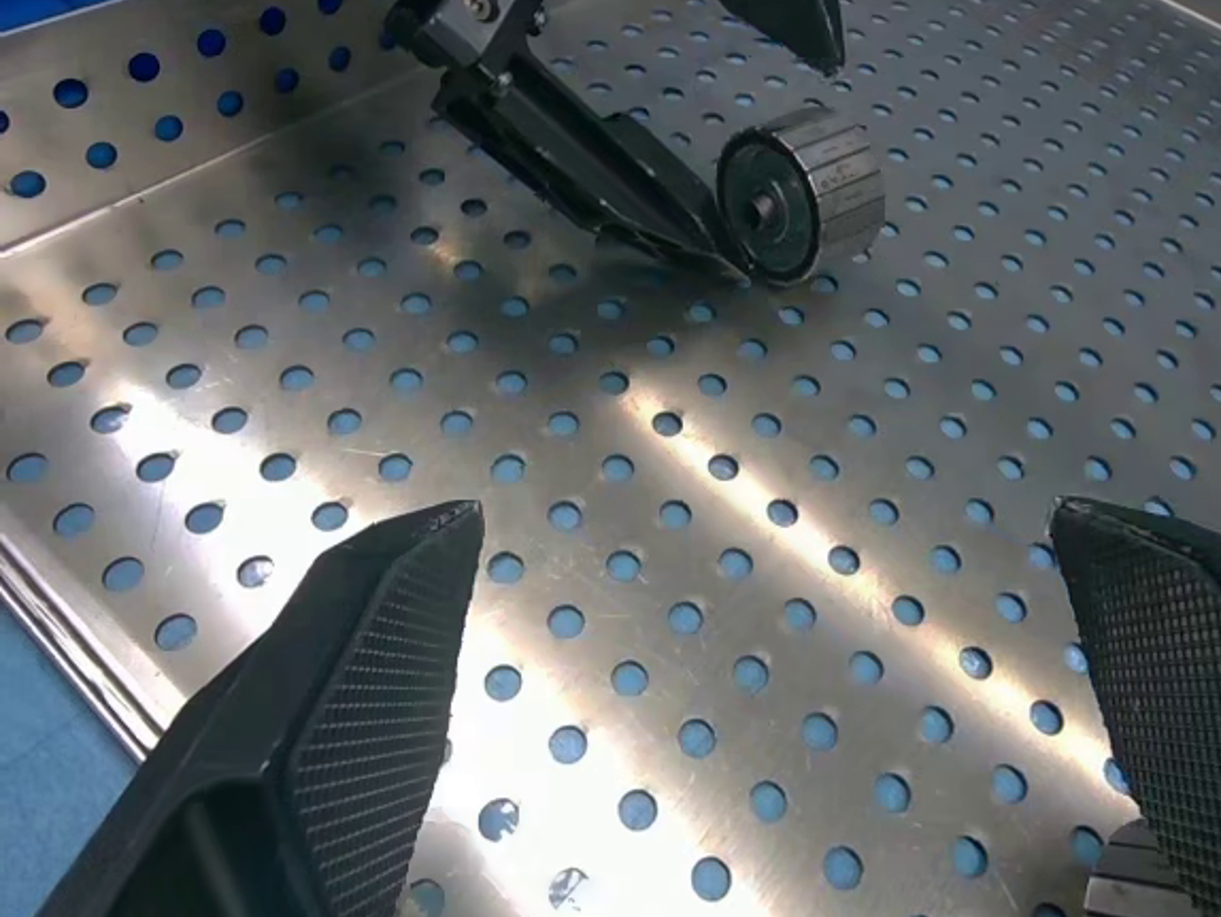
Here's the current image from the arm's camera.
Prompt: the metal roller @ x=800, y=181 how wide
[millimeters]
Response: Something like 42 millimeters.

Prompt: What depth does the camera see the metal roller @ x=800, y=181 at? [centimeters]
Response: 21.3 centimeters from the camera.

